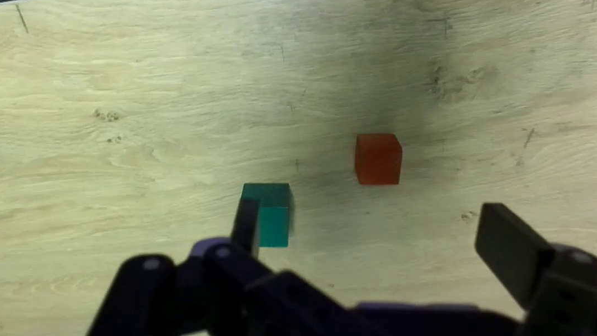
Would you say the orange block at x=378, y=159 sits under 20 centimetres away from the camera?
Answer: no
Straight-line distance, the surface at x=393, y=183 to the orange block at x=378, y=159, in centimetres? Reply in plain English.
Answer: Between the surface at x=393, y=183 and the orange block at x=378, y=159, the distance is 3.2 centimetres.
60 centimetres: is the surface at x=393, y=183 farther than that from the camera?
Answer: no
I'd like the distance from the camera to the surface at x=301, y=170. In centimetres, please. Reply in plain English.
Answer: Seen from the camera, the surface at x=301, y=170 lies at a depth of 44.2 centimetres.
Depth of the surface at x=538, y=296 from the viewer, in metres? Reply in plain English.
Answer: Along the camera's viewing axis, the surface at x=538, y=296 is 0.093 metres out.
